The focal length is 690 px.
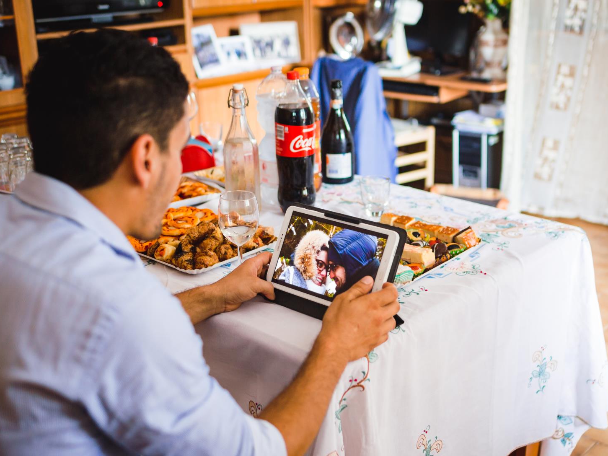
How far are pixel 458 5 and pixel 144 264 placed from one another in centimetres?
323

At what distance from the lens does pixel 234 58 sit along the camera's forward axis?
13.4 ft

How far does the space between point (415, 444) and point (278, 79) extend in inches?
45.0

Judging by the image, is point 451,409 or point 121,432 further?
point 451,409

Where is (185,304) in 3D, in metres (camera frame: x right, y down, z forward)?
(-0.21, 0.13, 1.21)

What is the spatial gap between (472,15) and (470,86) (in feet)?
2.09

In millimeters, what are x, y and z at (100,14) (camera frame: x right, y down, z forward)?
(-1002, -1049, 3432)

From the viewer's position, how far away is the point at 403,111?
15.0ft

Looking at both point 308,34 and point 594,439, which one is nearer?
point 594,439

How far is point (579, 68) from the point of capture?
3607 millimetres

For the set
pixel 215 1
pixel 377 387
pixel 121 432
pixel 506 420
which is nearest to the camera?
pixel 121 432

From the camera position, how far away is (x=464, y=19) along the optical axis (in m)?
4.08

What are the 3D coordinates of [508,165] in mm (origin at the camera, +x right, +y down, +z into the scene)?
(1172, -356, 3931)

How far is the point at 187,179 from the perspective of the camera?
6.52 feet

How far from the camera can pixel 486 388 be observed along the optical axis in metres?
1.32

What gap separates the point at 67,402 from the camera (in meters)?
0.71

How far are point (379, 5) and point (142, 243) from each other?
296 cm

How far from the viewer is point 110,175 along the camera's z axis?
83cm

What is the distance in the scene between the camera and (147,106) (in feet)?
2.70

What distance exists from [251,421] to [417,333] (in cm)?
41

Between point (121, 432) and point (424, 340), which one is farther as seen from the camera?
point (424, 340)

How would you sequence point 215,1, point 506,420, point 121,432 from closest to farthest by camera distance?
1. point 121,432
2. point 506,420
3. point 215,1

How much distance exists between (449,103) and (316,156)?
2.99 meters
